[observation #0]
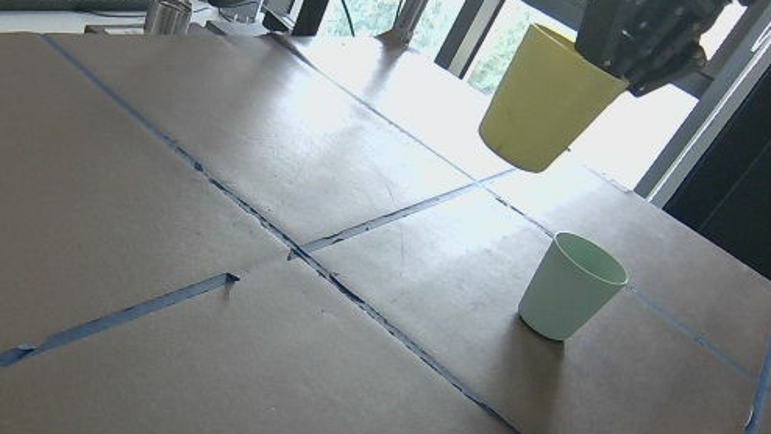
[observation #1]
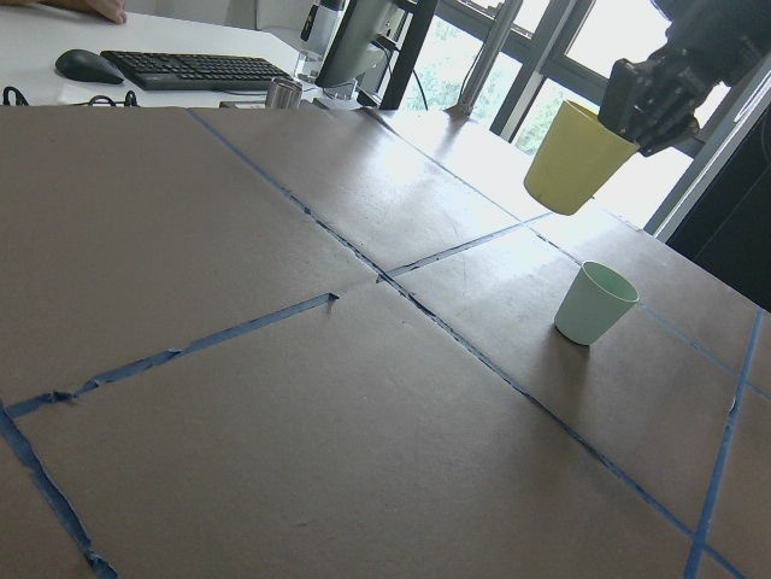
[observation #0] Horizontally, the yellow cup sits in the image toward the right.
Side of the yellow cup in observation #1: right.
